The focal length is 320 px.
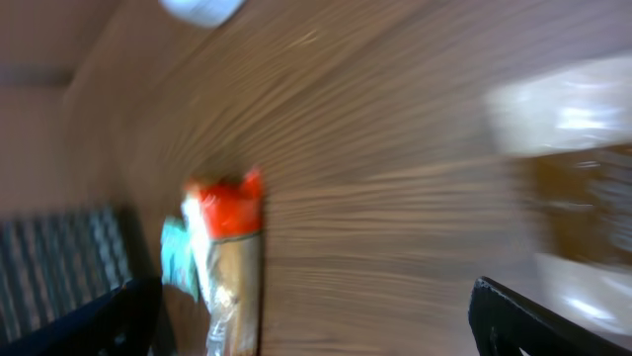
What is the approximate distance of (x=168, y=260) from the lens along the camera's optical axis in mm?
508

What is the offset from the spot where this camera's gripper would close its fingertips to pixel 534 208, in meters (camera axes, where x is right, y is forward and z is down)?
(0.145, 0.113, -0.014)

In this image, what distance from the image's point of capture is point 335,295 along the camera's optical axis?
0.333 m

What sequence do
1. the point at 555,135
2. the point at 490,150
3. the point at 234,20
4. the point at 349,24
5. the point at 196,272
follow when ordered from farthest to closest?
the point at 196,272 → the point at 234,20 → the point at 349,24 → the point at 490,150 → the point at 555,135

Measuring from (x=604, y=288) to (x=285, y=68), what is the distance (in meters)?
0.301

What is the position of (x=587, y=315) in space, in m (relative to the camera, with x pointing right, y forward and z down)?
(0.172, 0.199, 0.087)

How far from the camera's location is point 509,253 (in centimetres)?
22.2

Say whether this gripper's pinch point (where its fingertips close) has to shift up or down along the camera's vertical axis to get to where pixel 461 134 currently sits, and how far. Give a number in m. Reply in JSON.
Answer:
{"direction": "up", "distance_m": 0.065}

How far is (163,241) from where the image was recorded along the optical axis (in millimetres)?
509

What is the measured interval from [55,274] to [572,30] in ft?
2.298

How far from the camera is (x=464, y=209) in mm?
237

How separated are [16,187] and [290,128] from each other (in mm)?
958

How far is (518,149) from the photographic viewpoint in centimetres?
20.9

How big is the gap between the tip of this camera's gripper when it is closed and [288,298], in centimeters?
30.9

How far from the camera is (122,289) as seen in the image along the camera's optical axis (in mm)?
80

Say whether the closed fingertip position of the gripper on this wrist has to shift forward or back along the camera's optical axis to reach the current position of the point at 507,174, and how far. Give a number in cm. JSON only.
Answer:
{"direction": "forward", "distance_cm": 12.0}

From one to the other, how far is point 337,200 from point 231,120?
0.580 ft

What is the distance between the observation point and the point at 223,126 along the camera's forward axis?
1.344ft

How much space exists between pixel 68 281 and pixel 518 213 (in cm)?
64.3

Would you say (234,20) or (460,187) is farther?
(234,20)

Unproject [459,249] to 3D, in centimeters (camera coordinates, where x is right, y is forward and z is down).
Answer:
(11.2, 24.4, 5.6)

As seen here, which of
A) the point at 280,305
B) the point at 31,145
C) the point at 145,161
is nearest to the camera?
the point at 280,305

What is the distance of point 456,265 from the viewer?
0.811 ft

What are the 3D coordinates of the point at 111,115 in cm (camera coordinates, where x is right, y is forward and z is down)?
(-41.2, 64.9, -12.5)

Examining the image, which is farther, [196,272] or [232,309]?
[196,272]

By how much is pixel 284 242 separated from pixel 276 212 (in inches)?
1.44

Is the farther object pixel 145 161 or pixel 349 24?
pixel 145 161
